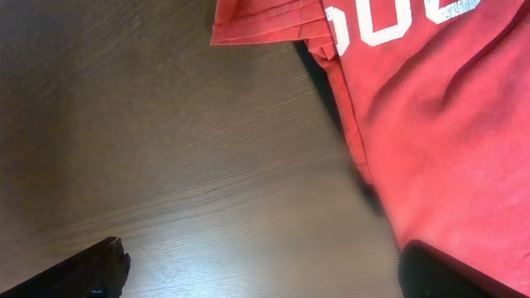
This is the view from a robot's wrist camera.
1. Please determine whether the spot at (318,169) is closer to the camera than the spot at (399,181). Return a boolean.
False
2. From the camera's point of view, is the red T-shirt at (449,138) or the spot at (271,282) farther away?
The spot at (271,282)
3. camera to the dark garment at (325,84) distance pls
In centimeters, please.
21.4 cm
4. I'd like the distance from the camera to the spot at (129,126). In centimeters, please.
28.6 cm
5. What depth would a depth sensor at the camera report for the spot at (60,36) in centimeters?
28.3 cm
